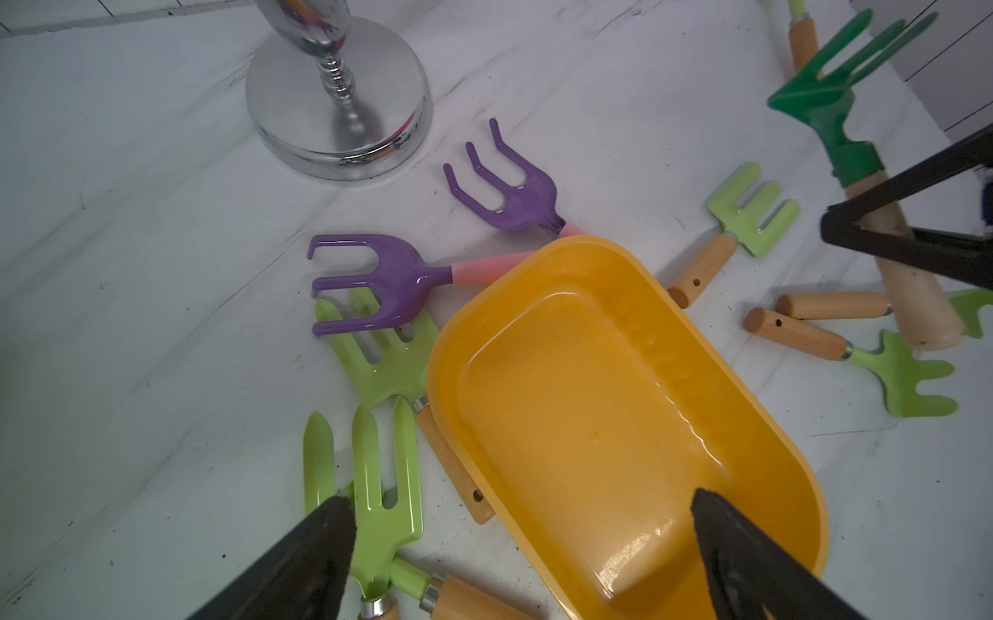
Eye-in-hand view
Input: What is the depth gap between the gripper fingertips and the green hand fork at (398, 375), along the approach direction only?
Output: 14.0 cm
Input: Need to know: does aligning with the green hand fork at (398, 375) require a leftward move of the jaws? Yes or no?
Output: yes
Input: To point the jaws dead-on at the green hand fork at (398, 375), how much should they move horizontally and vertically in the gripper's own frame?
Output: left: 8.1 cm, down: 6.3 cm
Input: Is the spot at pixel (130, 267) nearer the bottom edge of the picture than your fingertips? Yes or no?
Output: no
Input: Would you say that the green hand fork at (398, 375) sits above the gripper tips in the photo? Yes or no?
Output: yes
